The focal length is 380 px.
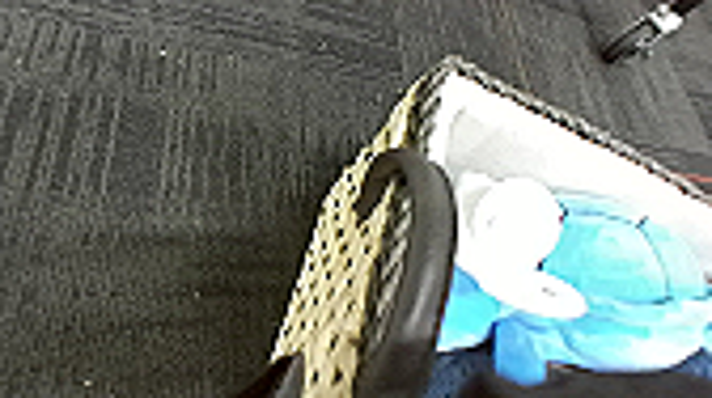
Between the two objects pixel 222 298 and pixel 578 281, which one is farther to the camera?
pixel 222 298

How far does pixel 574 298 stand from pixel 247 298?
0.216 m

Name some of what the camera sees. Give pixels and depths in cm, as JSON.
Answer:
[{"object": "blue plush toy", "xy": [603, 277], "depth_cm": 19.7}]

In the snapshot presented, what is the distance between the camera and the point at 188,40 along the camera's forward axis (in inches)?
13.92

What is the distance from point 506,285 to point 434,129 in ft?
0.265

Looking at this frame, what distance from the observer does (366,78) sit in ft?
1.381

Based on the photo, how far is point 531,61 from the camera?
0.559m

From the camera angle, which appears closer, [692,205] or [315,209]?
[692,205]

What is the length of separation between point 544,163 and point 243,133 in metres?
0.243

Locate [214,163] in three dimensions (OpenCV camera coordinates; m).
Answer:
(-0.115, -0.039, 0.318)

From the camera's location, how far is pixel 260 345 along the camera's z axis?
27.9 centimetres

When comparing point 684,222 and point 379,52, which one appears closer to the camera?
point 684,222

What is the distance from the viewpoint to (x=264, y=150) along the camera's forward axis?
0.341m

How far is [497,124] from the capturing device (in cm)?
22.7

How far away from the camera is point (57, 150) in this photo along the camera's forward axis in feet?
0.908

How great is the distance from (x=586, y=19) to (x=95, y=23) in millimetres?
752

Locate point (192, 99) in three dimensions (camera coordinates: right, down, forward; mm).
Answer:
(-139, -97, 333)

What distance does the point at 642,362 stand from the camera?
19.6 cm
